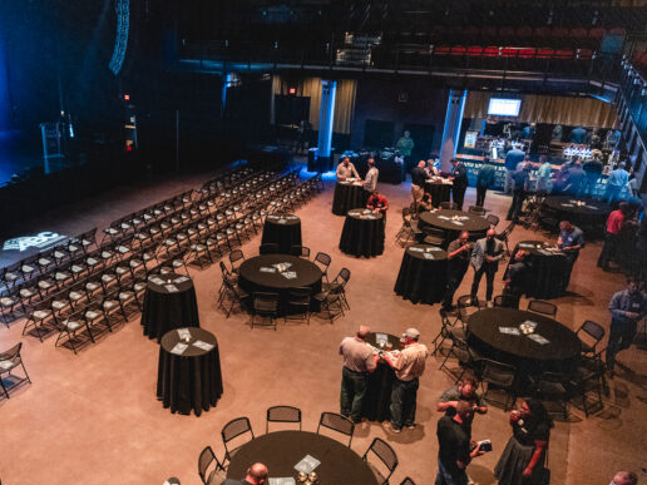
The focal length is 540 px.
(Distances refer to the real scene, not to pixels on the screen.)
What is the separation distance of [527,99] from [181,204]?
13.8 m

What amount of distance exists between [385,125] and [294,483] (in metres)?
19.3

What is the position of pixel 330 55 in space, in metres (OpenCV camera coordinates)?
(0.02, -6.43, 19.52)

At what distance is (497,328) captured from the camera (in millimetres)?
8330

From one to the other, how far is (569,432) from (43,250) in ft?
34.8

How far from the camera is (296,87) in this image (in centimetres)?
2327

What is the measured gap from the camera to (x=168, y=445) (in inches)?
246

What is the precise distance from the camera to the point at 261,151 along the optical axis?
2067cm

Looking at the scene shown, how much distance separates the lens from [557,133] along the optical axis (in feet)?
70.0

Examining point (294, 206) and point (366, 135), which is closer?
point (294, 206)

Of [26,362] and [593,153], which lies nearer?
[26,362]

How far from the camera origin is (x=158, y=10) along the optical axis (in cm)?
2166

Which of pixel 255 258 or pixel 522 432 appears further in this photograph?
pixel 255 258

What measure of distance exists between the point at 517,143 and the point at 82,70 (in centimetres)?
1682

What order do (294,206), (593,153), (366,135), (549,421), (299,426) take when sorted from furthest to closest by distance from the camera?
(366,135) → (593,153) → (294,206) → (299,426) → (549,421)

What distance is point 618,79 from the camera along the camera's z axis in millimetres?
16848

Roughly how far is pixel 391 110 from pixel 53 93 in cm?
1363

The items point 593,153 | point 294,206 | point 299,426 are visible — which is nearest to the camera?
point 299,426

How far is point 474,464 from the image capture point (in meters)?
6.74

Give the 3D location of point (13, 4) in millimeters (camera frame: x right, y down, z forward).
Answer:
(-11645, -8986, 18799)

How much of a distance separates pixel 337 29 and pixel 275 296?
15688 mm

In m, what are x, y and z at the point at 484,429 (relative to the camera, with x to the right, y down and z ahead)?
(1.97, 2.42, 7.46)

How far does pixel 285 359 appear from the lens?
8.43 m
